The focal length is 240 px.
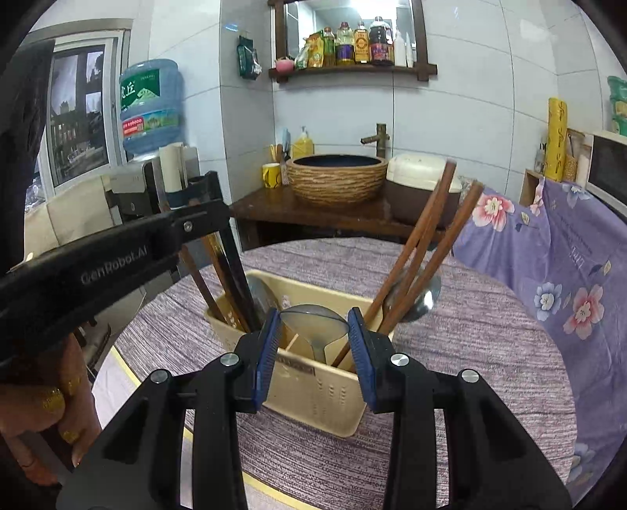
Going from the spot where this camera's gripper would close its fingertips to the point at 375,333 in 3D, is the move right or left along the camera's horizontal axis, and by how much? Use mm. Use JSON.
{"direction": "right", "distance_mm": 26}

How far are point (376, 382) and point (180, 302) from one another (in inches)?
17.08

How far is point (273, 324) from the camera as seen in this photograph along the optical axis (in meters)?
0.109

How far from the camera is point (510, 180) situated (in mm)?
817

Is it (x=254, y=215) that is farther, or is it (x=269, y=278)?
(x=254, y=215)

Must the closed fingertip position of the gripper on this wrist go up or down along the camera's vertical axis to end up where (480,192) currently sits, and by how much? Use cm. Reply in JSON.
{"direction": "up", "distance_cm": 6.9}

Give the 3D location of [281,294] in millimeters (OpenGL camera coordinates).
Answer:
(-30, -38, -220)

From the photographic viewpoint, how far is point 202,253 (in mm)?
1018

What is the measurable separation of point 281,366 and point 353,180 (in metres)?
0.649

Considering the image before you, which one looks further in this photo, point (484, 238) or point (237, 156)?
point (237, 156)

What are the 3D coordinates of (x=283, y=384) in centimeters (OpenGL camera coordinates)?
(-2.5, -10.8, -17.6)

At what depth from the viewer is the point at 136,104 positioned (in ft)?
1.852

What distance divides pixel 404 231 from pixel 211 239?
598 millimetres

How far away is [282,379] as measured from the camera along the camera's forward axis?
172 mm

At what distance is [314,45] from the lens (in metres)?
0.758

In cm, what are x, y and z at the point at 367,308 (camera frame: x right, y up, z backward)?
(4.2, -4.4, -18.3)

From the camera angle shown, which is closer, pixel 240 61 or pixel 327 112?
pixel 240 61

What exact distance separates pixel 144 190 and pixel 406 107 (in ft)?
3.582

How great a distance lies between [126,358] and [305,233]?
998 mm

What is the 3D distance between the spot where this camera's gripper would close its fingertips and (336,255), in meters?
0.402

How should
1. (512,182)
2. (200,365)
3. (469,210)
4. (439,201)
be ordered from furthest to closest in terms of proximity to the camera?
1. (512,182)
2. (200,365)
3. (439,201)
4. (469,210)

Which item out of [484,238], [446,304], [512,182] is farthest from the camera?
[512,182]

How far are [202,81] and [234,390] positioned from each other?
102.7 centimetres

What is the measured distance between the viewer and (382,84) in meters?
0.837

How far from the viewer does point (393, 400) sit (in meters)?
0.065

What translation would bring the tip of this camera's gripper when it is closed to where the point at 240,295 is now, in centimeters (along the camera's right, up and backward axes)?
(-6.1, 0.3, -5.8)

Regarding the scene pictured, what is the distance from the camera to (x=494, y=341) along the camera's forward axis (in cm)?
28.1
